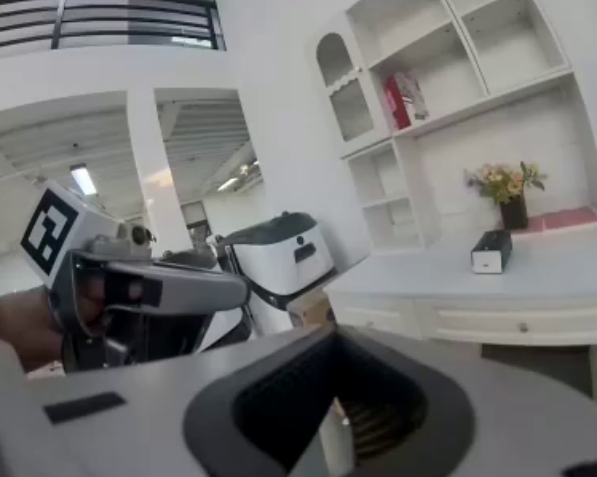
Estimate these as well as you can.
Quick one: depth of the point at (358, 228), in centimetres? 150.3cm
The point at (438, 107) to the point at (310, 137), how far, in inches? 34.5in
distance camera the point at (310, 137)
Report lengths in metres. 1.553m
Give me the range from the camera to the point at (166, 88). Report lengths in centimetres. 168.1cm
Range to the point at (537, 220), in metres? 0.657m
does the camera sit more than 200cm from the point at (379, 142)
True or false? false
